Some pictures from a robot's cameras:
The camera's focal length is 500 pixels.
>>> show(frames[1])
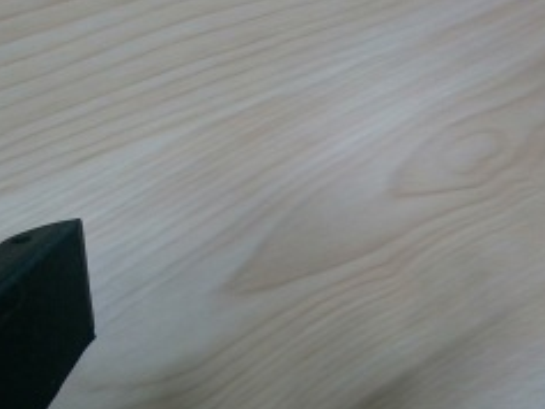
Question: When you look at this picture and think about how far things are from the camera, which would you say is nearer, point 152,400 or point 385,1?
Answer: point 152,400

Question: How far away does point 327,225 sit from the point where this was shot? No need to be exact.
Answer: about 14 cm

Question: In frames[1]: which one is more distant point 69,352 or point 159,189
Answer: point 159,189

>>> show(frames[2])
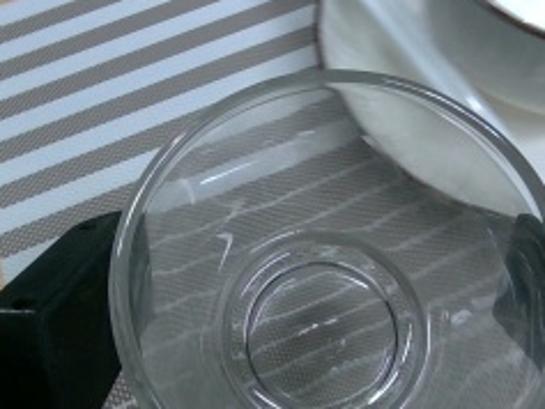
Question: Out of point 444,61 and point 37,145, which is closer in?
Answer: point 444,61

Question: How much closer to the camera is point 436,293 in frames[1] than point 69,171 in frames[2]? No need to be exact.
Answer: 8 cm

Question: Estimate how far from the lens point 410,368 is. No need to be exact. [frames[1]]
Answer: about 13 cm

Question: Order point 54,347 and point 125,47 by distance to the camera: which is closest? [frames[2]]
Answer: point 54,347

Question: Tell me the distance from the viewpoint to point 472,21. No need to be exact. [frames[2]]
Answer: about 15 cm

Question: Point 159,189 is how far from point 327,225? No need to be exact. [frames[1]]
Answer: about 5 cm

